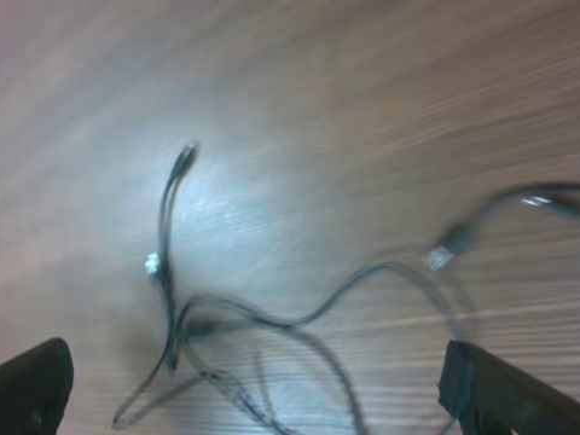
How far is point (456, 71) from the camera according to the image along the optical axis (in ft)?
0.87

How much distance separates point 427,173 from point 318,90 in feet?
0.34

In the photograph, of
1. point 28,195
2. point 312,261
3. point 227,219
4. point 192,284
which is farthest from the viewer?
point 28,195

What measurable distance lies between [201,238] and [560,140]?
0.941ft

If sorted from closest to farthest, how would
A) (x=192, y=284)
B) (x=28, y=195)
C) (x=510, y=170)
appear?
(x=510, y=170), (x=192, y=284), (x=28, y=195)

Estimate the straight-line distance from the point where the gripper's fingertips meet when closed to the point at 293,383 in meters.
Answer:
0.27

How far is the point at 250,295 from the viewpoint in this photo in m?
0.35

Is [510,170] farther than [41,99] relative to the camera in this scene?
No

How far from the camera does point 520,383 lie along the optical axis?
0.07 m

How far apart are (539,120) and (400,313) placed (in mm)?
156

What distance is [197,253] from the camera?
37.8 cm

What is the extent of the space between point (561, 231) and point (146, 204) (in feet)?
1.15

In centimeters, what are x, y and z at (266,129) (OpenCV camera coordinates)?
(-2.1, -7.4, 33.2)

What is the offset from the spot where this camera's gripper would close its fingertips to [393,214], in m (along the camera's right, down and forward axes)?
(0.082, -0.037, 0.197)

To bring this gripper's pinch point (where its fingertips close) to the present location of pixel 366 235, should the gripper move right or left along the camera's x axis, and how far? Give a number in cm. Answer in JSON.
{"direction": "right", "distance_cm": 6.4}

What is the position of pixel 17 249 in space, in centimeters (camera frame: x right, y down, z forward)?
(-38.6, 4.5, 52.6)

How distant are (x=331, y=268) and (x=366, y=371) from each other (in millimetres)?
84

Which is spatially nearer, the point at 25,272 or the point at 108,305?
the point at 108,305

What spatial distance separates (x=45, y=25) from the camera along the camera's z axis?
0.46 m

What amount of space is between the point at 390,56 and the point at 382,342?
211 millimetres

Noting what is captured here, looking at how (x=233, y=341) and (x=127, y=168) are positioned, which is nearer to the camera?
(x=233, y=341)

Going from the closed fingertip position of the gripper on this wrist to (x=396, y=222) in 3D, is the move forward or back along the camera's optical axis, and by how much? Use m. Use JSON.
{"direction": "forward", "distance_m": 0.197}

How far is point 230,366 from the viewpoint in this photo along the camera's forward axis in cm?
37.2

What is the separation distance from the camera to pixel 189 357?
0.39 m

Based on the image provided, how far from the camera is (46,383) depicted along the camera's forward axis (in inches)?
3.14

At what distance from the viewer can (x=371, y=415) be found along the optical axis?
1.028 feet

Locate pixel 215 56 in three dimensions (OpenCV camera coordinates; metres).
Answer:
(-0.067, -0.146, 0.348)
